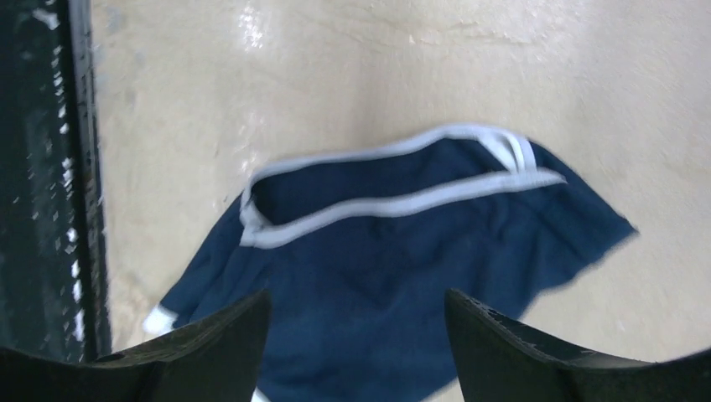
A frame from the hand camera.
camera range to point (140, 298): 21.2cm
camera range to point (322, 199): 19.2cm
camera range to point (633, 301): 20.1cm
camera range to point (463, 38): 17.2cm
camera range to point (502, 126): 18.1cm
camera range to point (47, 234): 20.0cm
